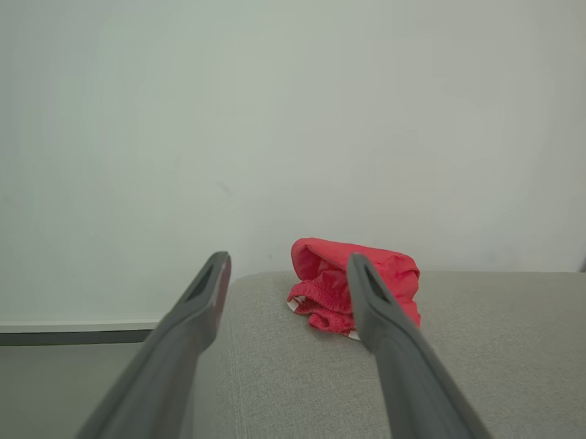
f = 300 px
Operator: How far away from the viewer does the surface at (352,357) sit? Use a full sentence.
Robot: The z-distance from the camera to the surface at (352,357) is 33 centimeters.
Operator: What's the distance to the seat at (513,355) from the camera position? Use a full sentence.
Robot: The distance between the lens and the seat at (513,355) is 35 centimeters.
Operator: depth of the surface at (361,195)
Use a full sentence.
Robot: From the viewpoint of this photo, the surface at (361,195) is 79 centimeters away.
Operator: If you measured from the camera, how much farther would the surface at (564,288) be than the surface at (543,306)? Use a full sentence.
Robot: Along the optical axis, the surface at (564,288) lies beyond the surface at (543,306) by 8 centimeters.
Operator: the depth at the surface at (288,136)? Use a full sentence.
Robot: The range from the camera to the surface at (288,136) is 69 centimeters.
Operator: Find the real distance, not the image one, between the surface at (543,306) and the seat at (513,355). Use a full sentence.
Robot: Going straight from the surface at (543,306) to the seat at (513,355) covers 19 centimeters.
